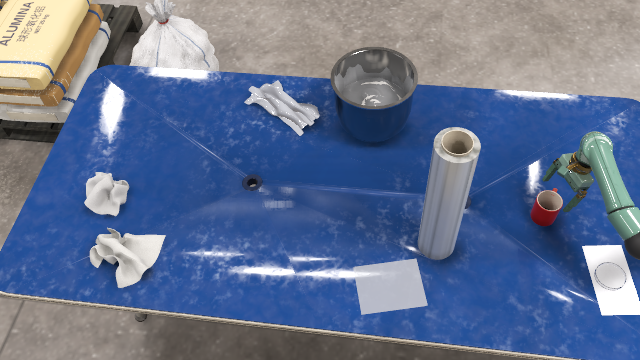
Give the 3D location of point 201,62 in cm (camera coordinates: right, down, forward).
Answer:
(-63.3, -62.8, 323.0)

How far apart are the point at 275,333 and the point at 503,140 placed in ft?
4.076

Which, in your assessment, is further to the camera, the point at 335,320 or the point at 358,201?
the point at 358,201

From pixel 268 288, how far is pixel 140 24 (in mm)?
2526

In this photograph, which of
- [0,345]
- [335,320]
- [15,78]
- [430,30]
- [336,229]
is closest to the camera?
[335,320]

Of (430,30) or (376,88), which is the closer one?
(376,88)

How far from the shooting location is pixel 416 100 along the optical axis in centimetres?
228.2

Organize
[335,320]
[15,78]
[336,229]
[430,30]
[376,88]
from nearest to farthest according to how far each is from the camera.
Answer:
[335,320]
[336,229]
[376,88]
[15,78]
[430,30]

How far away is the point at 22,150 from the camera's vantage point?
3.263m

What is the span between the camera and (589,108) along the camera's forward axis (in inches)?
87.25

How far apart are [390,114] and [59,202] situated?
1.174m

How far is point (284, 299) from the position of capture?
1.837 m

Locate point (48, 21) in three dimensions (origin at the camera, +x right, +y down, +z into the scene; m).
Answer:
(-1.380, -0.806, 3.074)

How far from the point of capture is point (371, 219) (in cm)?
198.7

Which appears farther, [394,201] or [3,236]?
[3,236]

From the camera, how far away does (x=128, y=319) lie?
2.663m

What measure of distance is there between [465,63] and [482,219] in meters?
1.738

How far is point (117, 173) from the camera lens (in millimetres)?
2151

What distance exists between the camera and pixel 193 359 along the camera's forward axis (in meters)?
2.543

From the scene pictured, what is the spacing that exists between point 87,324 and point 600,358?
6.741 feet

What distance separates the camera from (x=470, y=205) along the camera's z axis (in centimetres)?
199.9

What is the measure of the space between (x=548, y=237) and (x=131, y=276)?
132.3cm

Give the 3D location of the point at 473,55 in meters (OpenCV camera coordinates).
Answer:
(0.892, -0.723, 3.512)
